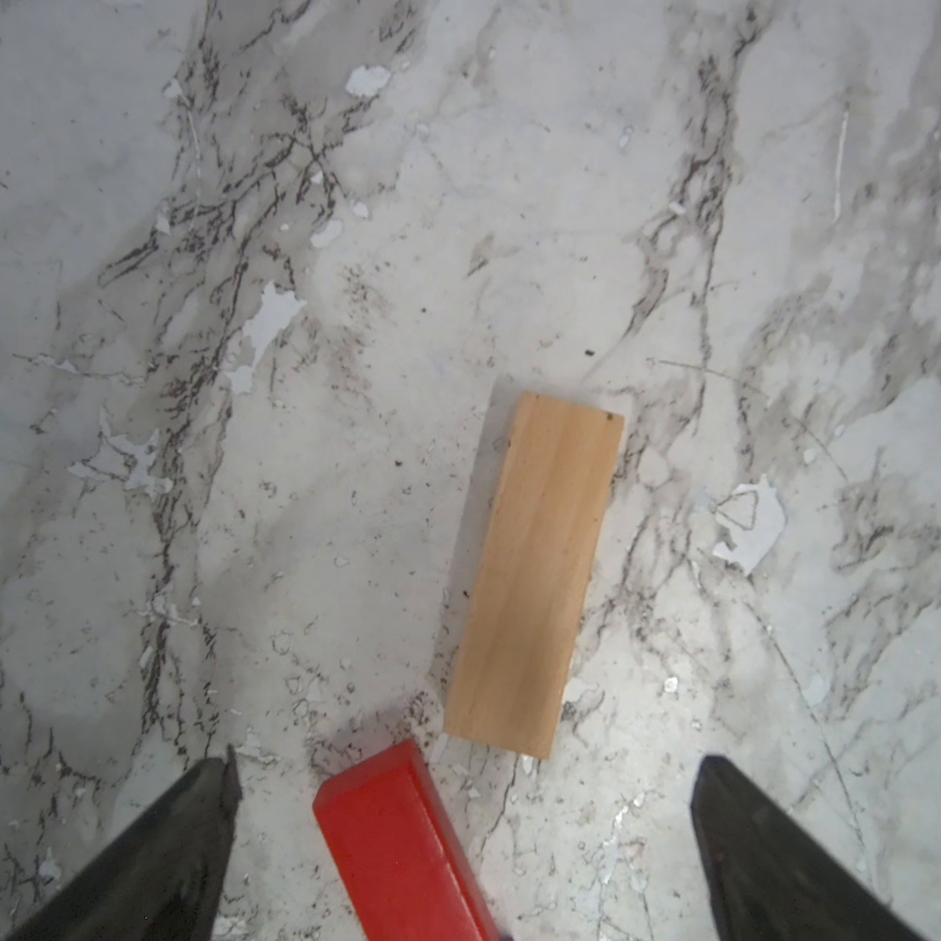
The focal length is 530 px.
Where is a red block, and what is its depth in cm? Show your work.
Pixel: (390, 834)
Opposite edges: (345, 886), (457, 838)
Apparent span = sqrt((457 - 345)**2 + (886 - 838)**2) = 122 px
Actual span ~ 3.2 cm
Depth = focal length * actual span / apparent span = 530 * 3.2 / 122 = 13.9 cm
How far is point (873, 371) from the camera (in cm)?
15.8
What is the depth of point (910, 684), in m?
0.156
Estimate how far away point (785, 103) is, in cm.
16.1
